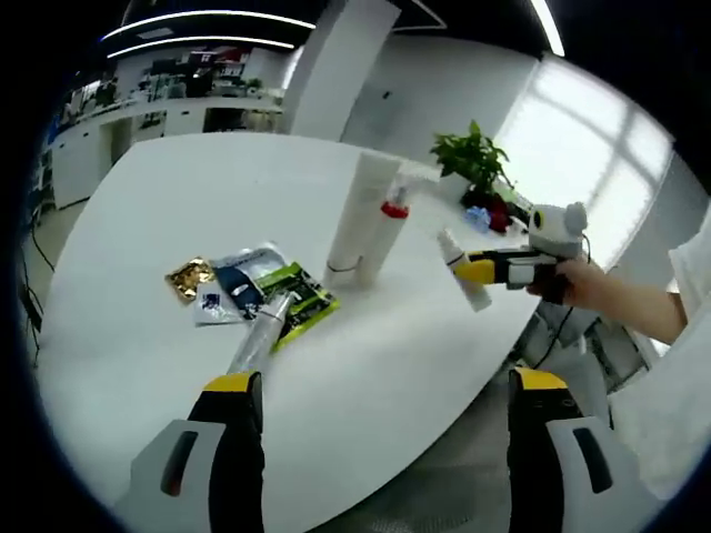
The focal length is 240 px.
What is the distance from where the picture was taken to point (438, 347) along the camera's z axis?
322mm

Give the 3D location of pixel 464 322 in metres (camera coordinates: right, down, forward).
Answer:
(0.150, 0.085, 0.387)

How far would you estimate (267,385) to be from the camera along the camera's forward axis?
0.19 m

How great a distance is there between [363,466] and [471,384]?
0.19m

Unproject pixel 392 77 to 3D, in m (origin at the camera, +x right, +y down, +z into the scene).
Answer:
(0.185, -2.691, 2.384)

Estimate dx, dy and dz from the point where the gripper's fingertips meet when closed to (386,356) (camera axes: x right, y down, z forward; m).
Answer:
(0.011, 0.052, 0.154)

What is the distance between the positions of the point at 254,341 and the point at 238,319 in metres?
0.06

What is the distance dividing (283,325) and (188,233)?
232 millimetres

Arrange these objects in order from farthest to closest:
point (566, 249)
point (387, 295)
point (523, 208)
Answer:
1. point (523, 208)
2. point (387, 295)
3. point (566, 249)

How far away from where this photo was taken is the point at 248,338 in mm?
194

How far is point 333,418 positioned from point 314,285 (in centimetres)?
17.7

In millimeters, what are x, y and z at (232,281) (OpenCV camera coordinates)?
(-187, 10, 259)

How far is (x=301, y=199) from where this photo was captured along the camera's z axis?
48.6 centimetres

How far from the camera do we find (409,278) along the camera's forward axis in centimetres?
42.0

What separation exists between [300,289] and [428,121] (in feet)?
9.09

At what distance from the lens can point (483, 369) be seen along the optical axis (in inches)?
12.51

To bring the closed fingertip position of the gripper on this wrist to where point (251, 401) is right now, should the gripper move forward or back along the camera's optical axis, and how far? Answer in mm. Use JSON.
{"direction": "back", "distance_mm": 52}

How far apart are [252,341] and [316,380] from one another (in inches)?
3.02

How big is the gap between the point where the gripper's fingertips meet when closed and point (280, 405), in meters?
0.13

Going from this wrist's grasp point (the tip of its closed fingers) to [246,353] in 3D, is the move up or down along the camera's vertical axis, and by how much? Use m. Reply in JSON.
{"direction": "down", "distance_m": 0.022}

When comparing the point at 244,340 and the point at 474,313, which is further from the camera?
the point at 474,313

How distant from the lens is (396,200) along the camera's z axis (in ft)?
0.94

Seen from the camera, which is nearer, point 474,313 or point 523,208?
point 474,313

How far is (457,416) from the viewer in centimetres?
24.2

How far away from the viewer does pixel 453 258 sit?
0.911ft

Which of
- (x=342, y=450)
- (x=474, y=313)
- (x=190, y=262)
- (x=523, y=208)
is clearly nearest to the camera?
(x=342, y=450)

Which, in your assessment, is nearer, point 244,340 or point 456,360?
point 244,340
